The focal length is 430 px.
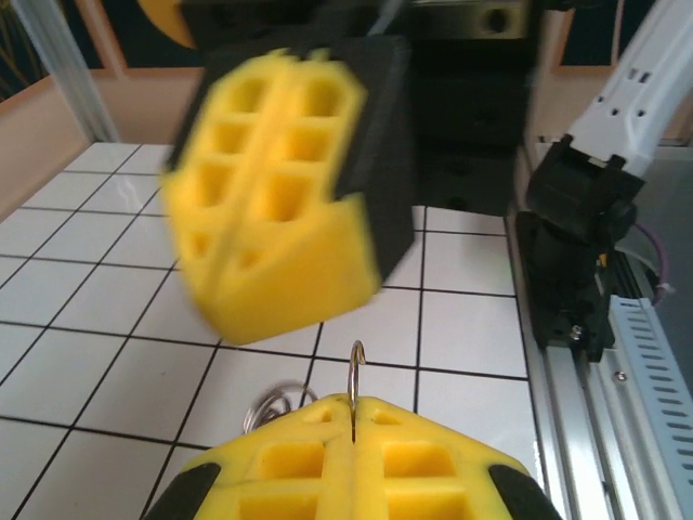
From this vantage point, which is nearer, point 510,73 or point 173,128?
point 510,73

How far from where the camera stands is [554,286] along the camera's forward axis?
0.439 metres

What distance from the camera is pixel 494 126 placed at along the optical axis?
121 millimetres

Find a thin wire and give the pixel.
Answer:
(353, 374)

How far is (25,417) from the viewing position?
1.274 feet

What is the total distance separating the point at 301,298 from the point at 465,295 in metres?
0.395

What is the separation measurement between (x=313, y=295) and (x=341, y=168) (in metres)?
0.028

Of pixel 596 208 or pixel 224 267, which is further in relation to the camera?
pixel 596 208

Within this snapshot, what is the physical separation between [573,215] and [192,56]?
2.086 feet

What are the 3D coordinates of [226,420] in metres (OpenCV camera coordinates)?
(-0.103, 0.139, 0.375)

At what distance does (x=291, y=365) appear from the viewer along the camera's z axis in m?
0.411

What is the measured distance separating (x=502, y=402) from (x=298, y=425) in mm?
342

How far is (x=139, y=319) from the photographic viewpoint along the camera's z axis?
0.464 m

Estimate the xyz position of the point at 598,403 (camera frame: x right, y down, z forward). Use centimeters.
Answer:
(21.8, 12.1, 36.4)

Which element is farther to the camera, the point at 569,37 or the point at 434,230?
the point at 569,37

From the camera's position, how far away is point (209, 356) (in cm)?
42.4

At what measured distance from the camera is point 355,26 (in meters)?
0.101

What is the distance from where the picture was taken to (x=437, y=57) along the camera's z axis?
11.9 cm
